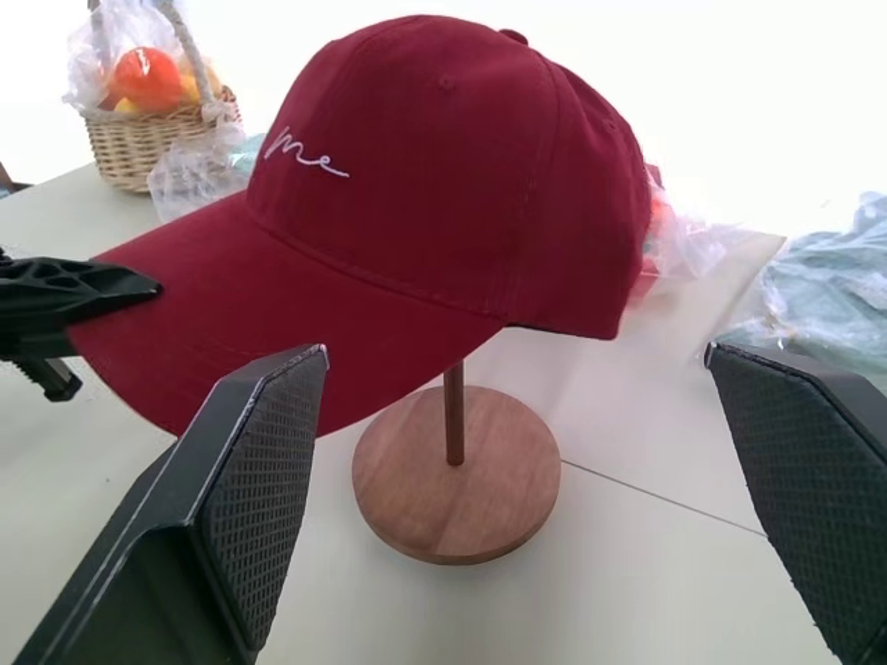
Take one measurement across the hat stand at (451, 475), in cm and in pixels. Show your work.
Physical span ≈ 13.3 cm
Edges: (352, 475), (560, 475)
Span in pixels = 560 - 352 = 208 px
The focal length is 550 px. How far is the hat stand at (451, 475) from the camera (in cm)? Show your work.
Depth = focal length × physical span / span in pixels = 550 × 13.3 / 208 = 35.2 cm
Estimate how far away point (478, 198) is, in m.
0.191
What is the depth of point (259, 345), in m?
0.183
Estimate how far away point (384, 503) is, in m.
0.336
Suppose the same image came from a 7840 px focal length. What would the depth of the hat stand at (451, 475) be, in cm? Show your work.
Depth = focal length × physical span / span in pixels = 7840 × 13.3 / 208 = 501.3 cm
